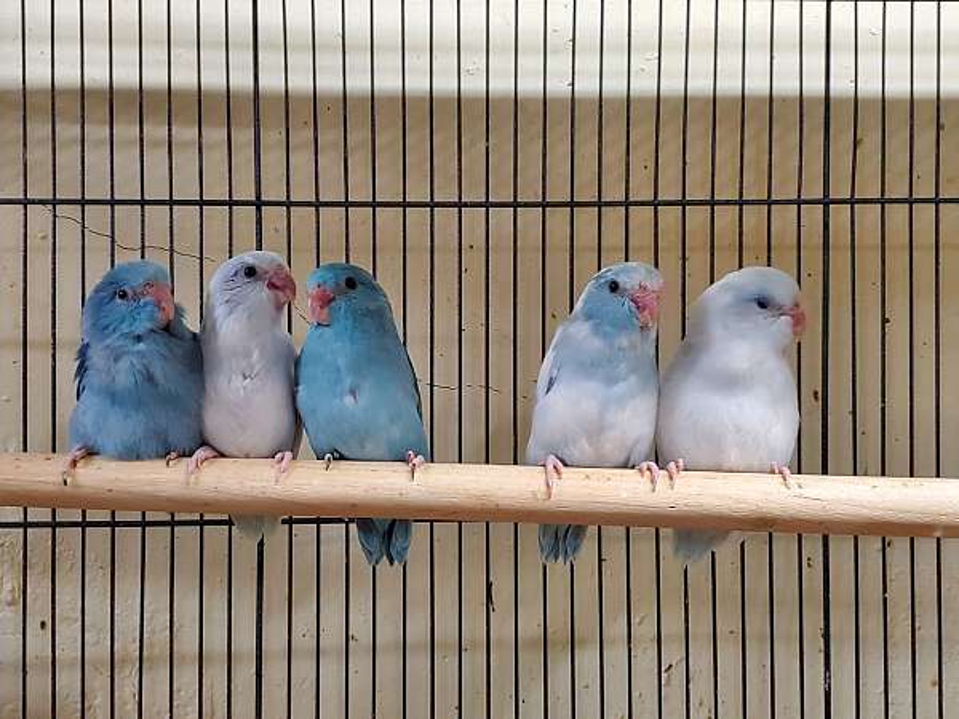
Tell me how wide the white parrotlet near (596, 390) is. Answer in a sentence.
I'd estimate 1.8in.
Camera distance of the white parrotlet near (596, 390)? Answer in a sentence.
Its depth is about 21.0in.
Check the length of the white parrotlet near (596, 390). Tell me briefly.
4.6in, roughly.
